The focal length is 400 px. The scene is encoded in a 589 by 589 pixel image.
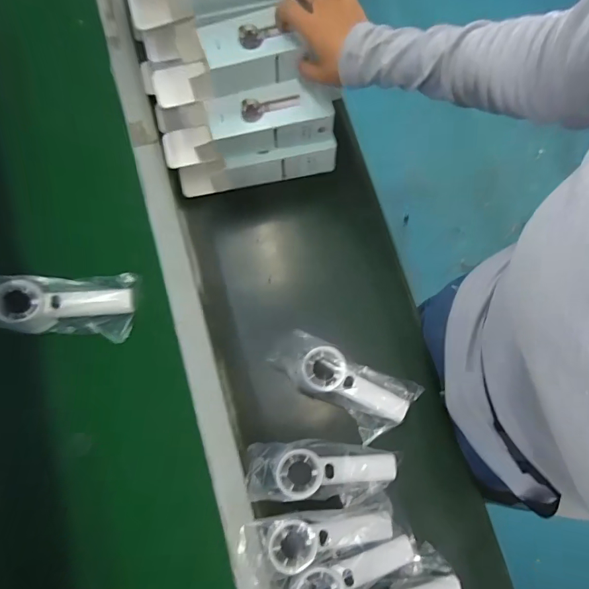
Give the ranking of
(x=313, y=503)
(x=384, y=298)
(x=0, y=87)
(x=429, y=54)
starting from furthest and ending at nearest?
1. (x=0, y=87)
2. (x=384, y=298)
3. (x=313, y=503)
4. (x=429, y=54)

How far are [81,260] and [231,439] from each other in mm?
466

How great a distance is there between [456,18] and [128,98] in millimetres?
2127

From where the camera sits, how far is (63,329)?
23.96 inches

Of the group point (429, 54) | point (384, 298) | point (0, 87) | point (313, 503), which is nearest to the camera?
point (429, 54)

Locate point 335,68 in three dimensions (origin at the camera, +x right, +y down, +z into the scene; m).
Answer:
(0.053, -0.255, 0.511)

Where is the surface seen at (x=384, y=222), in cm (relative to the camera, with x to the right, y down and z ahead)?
(14.9, -11.0, 65.6)

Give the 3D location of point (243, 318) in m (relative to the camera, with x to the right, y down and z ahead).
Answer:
(-0.072, 0.042, 0.631)

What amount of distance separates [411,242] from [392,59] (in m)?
0.244

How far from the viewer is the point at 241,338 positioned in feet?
2.028

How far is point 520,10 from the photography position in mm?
2235

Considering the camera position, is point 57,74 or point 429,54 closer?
point 429,54

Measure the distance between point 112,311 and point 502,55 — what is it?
550 mm

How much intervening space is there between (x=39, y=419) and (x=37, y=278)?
291mm

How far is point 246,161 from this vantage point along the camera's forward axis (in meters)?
0.629

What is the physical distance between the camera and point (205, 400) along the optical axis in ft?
1.904

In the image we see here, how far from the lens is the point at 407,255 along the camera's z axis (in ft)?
2.047

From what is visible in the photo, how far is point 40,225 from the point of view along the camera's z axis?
30.91 inches

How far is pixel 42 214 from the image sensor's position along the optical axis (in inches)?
30.77

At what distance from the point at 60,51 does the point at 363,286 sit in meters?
0.545

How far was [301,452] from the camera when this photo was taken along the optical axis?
0.491m

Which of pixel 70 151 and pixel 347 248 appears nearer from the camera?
pixel 347 248
